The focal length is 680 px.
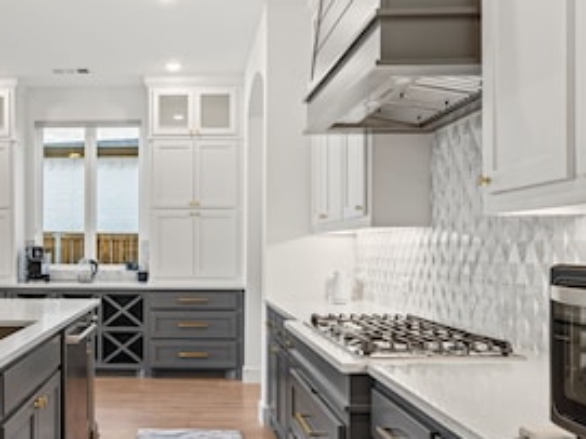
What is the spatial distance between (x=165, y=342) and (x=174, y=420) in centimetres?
161

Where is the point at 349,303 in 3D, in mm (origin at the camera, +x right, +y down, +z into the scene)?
(324, 532, 4356)

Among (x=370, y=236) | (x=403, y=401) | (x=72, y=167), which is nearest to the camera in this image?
(x=403, y=401)

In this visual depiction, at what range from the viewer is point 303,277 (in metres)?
4.70

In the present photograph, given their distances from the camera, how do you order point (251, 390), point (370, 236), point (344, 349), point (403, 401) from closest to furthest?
point (403, 401) → point (344, 349) → point (370, 236) → point (251, 390)

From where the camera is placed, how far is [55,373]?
2890 millimetres

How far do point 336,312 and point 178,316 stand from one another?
2854mm

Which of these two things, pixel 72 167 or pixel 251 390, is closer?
pixel 251 390

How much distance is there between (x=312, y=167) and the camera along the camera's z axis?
15.1 ft

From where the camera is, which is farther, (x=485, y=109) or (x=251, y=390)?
(x=251, y=390)

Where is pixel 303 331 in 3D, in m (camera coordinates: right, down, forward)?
(0.03, 0.47, 2.84)

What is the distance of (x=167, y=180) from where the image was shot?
258 inches

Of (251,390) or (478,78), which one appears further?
(251,390)

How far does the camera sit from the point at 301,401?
2.86 meters

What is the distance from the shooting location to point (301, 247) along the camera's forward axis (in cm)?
470

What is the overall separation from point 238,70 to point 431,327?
4201mm

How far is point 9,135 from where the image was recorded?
637 centimetres

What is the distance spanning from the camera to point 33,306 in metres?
3.50

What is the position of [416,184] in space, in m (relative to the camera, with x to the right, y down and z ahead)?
(0.53, -0.15, 3.22)

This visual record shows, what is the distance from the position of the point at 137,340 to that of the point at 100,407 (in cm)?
132

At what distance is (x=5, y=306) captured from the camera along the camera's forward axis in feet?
11.2

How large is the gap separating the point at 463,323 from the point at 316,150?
6.16ft

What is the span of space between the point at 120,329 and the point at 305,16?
3.33 meters
